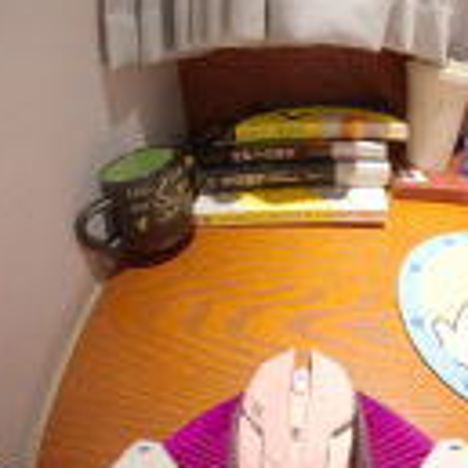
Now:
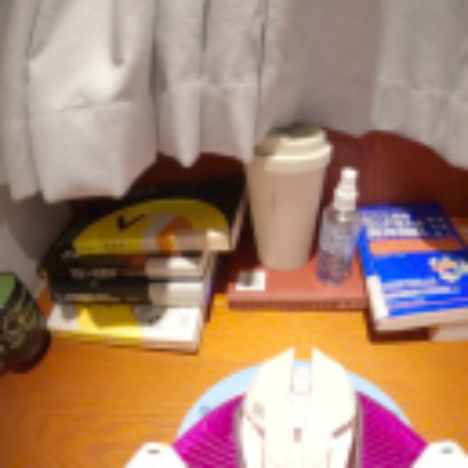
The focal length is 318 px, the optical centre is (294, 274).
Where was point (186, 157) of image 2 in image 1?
[408, 46]
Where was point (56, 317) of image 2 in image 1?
[205, 203]
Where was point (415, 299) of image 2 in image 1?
out of view
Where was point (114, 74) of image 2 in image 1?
out of view
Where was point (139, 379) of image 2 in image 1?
[332, 250]
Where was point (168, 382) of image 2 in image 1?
[365, 250]
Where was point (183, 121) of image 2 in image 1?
[409, 20]
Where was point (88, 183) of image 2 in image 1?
[352, 32]
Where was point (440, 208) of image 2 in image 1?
out of view
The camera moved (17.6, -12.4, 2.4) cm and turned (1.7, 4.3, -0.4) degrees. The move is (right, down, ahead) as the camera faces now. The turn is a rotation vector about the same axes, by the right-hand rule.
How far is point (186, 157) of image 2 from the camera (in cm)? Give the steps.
In image 1: (408, 46)
Lens distortion: too large to triangulate
Estimated depth ≈ 22.3 cm
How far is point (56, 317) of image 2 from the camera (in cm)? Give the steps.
In image 1: (205, 203)
Lens distortion: too large to triangulate
Estimated depth ≈ 31.5 cm
